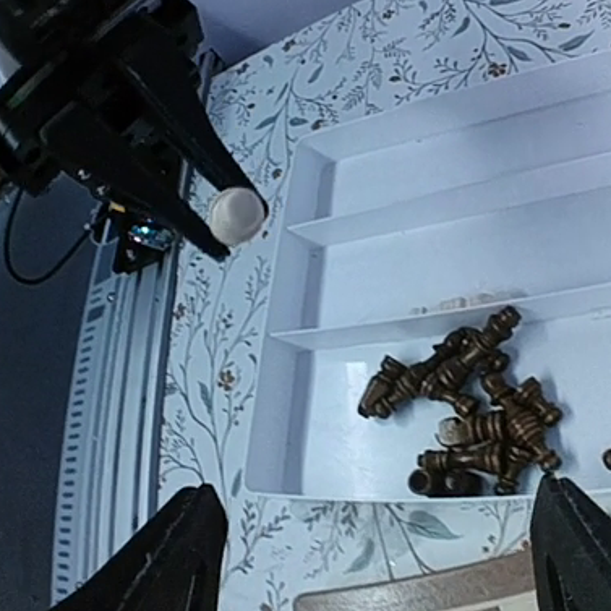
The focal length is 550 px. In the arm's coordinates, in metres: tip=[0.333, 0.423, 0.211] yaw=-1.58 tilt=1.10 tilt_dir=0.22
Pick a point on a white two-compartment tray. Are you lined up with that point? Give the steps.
White two-compartment tray: at (532, 192)
Spot straight below the gripper: (536, 536)
Gap right in the image ≈ 0.029 m
Gap up in the image ≈ 0.198 m
Image right, in the arm's axes = (cos(yaw), sin(yaw)) = (cos(-1.58), sin(-1.58)) = (-0.009, -1.000)
Image up, in the arm's axes = (-sin(yaw), cos(yaw)) = (1.000, -0.009)
Move = gap right × image right + gap up × image up = 0.029 × (-0.009, -1.000) + 0.198 × (1.000, -0.009) = (0.198, -0.031) m
New position = tip + move = (0.333, 0.423) + (0.198, -0.031) = (0.531, 0.392) m
Length of the move = √(0.198² + (-0.031)²) = 0.200 m
Lined up (within 0.02 m)? 0.200 ≥ 0.02, so no
